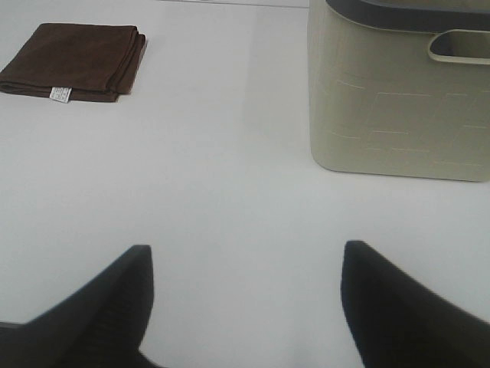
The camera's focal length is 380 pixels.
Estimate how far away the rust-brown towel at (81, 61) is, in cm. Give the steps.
True size ≈ 17.3 cm
Edge pixels: (12, 59), (137, 64)
Apparent size = √((137 - 12)² + (64 - 59)²) = 125 px
Distance = focal length · true size / apparent size = 380 · 17.3 / 125 = 52.6 cm
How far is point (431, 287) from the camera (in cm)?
36.7
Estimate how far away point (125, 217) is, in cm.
41.2
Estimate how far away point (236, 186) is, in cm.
43.9
